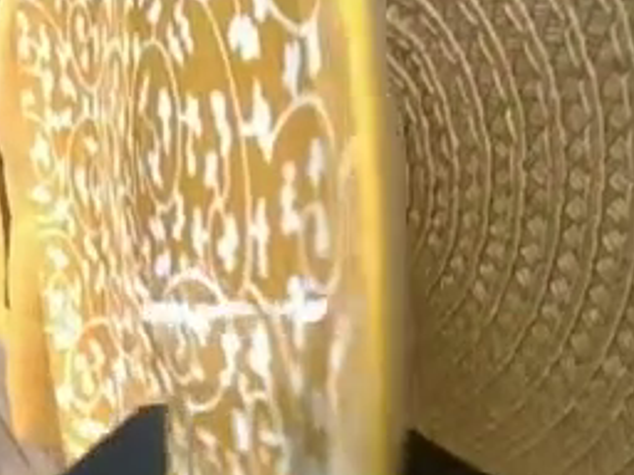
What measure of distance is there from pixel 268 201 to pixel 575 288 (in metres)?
0.043

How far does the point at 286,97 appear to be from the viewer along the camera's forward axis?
0.108m

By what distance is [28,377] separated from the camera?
0.903 ft

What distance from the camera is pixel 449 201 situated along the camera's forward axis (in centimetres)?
12.9

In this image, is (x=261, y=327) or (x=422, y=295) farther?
(x=422, y=295)

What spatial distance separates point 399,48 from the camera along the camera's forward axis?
132 mm

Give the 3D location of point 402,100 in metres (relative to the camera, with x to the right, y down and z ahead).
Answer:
(0.013, -0.021, 0.133)

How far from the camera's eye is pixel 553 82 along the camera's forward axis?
0.368ft

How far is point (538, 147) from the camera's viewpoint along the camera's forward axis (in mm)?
115

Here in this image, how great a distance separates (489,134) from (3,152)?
0.678 ft

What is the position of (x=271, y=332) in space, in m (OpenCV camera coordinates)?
(-0.006, 0.013, 0.108)

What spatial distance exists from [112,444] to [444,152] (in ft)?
0.225

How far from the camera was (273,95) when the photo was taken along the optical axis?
0.110m

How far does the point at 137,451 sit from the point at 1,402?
1.134 ft

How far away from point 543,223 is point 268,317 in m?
0.040

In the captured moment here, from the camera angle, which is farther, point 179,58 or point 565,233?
point 179,58

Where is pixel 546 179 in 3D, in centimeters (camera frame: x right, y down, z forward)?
(3.0, -0.7, 11.5)

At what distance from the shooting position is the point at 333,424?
0.305 feet

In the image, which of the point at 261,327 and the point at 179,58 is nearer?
the point at 261,327

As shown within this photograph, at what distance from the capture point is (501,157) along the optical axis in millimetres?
120
